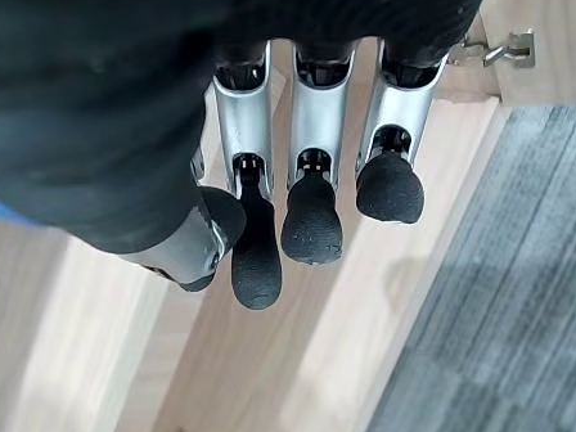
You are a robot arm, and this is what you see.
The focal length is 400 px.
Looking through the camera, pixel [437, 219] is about 55.6 centimeters away.
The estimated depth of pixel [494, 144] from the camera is 58.7 centimeters.
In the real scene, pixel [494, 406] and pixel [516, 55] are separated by 40.6 centimeters, point to point.
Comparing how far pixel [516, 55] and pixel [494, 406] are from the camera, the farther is pixel [494, 406].
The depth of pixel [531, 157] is 57.9 centimeters.
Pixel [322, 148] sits 14.6 centimeters from the camera.
